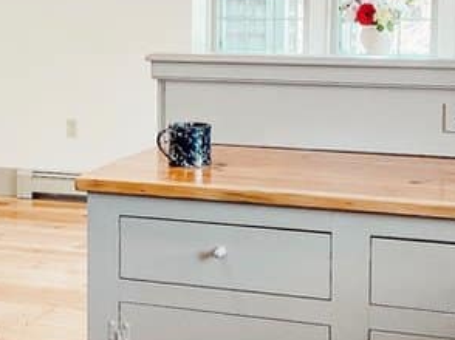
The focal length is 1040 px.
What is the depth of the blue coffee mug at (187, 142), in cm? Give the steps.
Edge pixels: (156, 145), (211, 145)
True span ≈ 13.5 cm
Apparent span = 211 - 156 = 55 px
Distance = focal length * true span / apparent span = 1040 * 13.5 / 55 = 255.3 cm
